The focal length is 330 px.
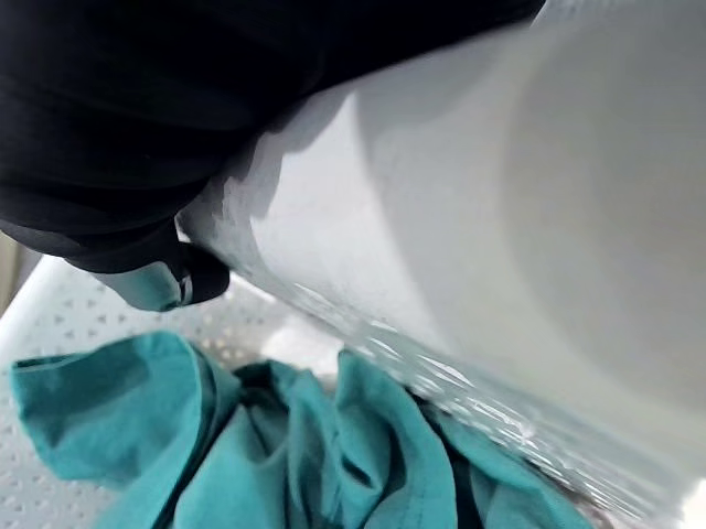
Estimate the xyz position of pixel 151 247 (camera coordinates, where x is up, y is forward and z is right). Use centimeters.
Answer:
(0.7, 7.3, -4.2)

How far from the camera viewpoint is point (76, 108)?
0.168 ft

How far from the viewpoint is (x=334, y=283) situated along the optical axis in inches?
2.58

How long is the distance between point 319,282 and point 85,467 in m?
0.15

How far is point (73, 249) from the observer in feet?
0.23

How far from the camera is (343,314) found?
0.07 metres

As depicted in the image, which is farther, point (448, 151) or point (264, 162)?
point (264, 162)

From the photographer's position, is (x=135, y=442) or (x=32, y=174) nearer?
(x=32, y=174)

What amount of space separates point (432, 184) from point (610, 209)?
2.1 cm

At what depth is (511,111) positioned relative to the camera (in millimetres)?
40

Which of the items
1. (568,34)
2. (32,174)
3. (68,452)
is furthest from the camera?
(68,452)

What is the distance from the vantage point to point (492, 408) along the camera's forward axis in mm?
89

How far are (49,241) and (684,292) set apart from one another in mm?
107

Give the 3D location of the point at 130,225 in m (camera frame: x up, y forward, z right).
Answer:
(0.010, 0.062, -0.039)

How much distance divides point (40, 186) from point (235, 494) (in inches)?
4.16

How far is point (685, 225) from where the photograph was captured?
3.5 cm

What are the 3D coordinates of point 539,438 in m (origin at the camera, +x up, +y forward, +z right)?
(-0.041, 0.086, 0.050)

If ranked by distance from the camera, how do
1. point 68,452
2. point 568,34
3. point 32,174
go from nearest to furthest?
point 568,34 < point 32,174 < point 68,452

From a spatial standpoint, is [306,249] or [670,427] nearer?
[670,427]

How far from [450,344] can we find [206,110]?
2.35 inches

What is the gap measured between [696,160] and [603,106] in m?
0.01

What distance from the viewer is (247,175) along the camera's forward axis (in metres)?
0.07

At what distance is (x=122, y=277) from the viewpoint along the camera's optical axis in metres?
0.08
